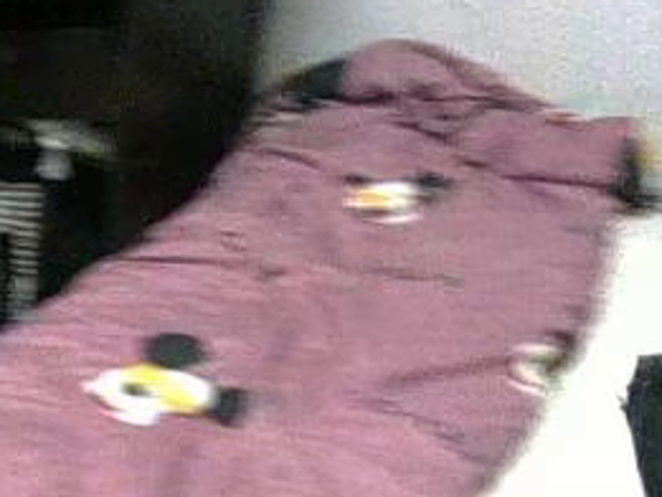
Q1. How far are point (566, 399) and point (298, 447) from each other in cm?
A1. 27.4

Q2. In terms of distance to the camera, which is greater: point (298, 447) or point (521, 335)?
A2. point (521, 335)

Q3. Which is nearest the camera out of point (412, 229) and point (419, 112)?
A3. point (412, 229)

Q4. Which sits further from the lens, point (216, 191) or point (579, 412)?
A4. point (216, 191)

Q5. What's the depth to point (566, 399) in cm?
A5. 88.5

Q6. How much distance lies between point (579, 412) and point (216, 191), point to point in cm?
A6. 44.6

